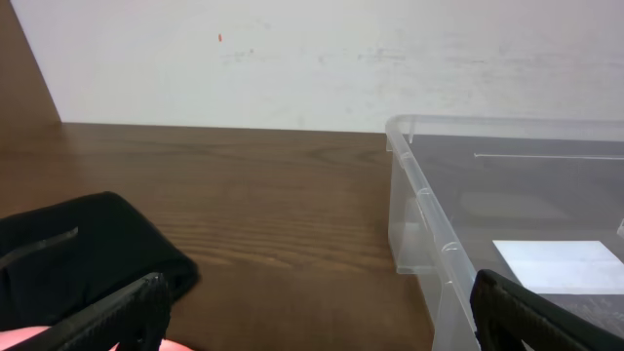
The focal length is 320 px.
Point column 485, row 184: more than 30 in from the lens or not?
Nope
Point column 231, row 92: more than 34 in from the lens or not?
Nope
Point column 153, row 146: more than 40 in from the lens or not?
Nope
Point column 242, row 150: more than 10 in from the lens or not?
Yep
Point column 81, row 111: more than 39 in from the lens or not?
Nope
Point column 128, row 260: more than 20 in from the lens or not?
Nope
